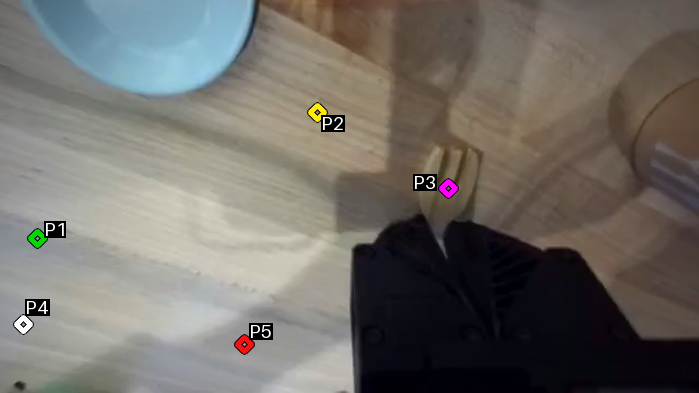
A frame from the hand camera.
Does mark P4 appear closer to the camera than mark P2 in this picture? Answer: no
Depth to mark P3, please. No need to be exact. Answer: 20 cm
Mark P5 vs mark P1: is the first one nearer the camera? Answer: no
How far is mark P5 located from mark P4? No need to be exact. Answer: 12 cm
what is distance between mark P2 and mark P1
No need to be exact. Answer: 15 cm
